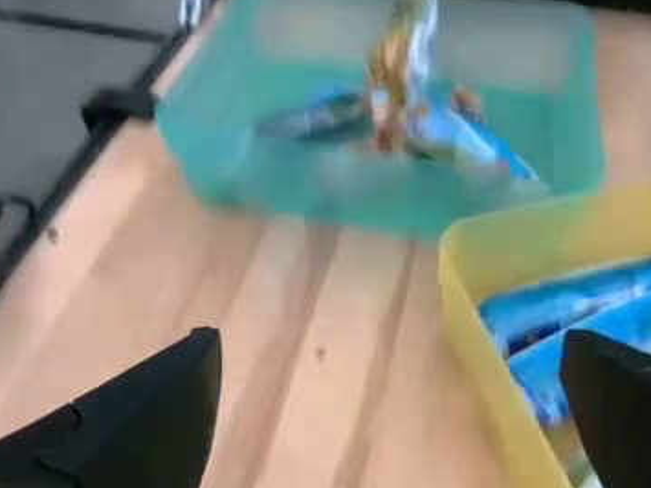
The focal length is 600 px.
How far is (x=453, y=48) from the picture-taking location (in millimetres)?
455

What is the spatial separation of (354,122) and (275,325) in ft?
0.538

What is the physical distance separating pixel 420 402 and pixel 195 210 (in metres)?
0.190

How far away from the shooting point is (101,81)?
1.916 meters

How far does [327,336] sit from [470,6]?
0.874ft

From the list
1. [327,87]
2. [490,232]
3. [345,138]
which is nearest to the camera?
[490,232]

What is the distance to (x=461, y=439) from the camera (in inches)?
11.21

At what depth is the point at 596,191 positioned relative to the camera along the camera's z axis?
0.298m

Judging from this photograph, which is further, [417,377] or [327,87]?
[327,87]

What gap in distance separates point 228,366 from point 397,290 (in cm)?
10.4

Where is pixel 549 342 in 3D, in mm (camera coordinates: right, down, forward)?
(109, 48, 287)

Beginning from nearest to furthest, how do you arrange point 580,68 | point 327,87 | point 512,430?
point 512,430 < point 580,68 < point 327,87

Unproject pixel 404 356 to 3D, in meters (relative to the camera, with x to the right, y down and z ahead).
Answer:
(0.042, 0.060, 0.315)

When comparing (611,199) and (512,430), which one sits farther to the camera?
(611,199)

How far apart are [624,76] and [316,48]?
248 mm

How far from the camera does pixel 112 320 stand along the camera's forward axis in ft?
1.102

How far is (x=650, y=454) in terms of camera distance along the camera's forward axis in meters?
0.081

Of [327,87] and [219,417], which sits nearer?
[219,417]

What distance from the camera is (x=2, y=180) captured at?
1.628 meters

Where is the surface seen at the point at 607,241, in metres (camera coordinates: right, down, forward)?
(0.153, -0.002, 0.318)

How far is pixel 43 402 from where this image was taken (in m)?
0.304

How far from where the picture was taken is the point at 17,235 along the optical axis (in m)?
0.379

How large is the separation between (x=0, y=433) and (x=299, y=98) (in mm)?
301
